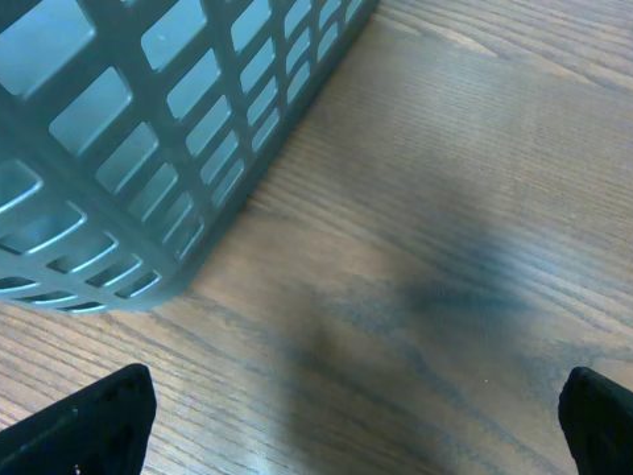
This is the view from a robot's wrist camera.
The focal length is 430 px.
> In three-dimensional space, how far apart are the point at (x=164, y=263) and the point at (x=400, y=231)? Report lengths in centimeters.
Straight line: 12.8 cm.
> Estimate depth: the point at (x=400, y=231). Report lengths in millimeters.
247 mm from the camera.
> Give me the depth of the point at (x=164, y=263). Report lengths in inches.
It's roughly 7.6 in from the lens.
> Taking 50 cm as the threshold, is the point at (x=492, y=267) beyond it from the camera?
nope
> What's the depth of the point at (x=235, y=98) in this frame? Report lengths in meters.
It's 0.175 m away.
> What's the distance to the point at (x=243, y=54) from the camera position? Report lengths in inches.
Close to 6.5 in.
